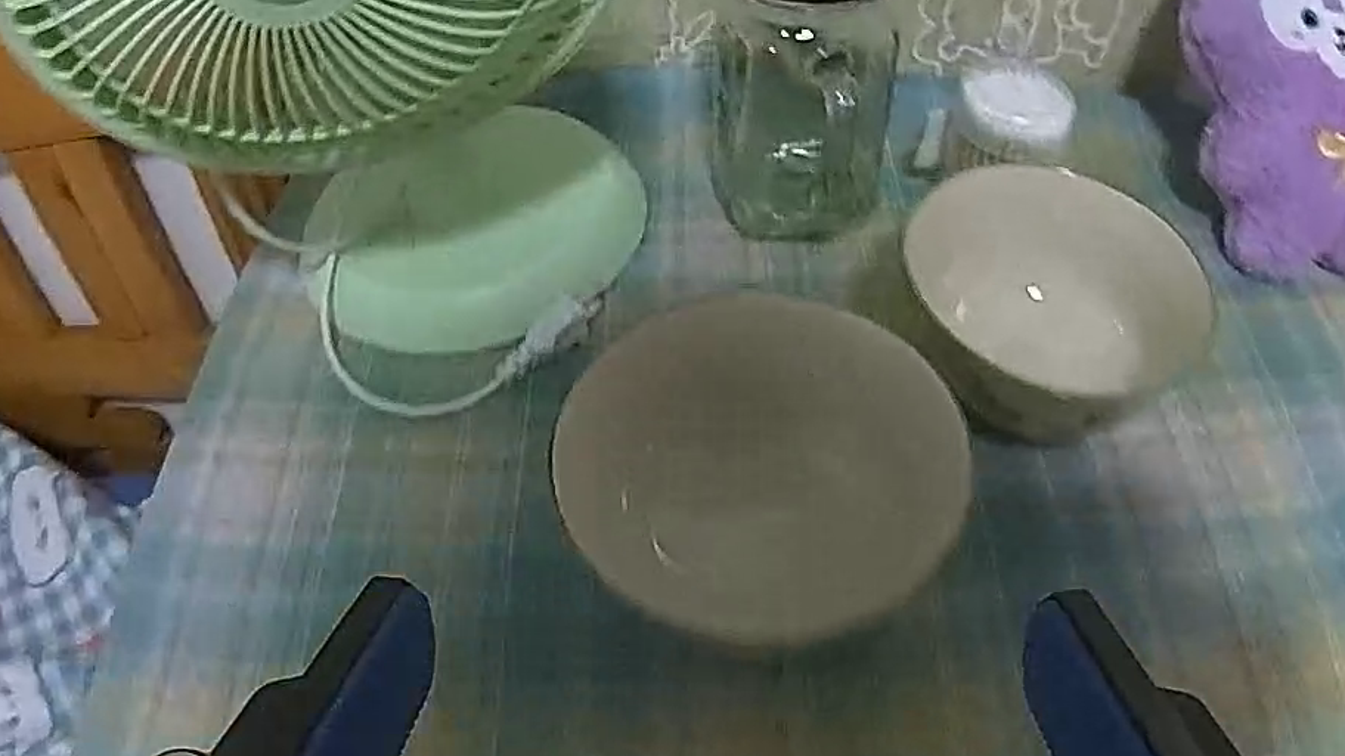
Measured across, the cream plate at (759, 465) comes to 0.124 meters.
The cream plate at (759, 465) and the purple plush rabbit at (1285, 39) sit about 0.345 meters from each other.
The depth of the purple plush rabbit at (1285, 39) is 0.380 meters.
The range from the camera to the cream plate at (759, 465) is 0.307 meters.
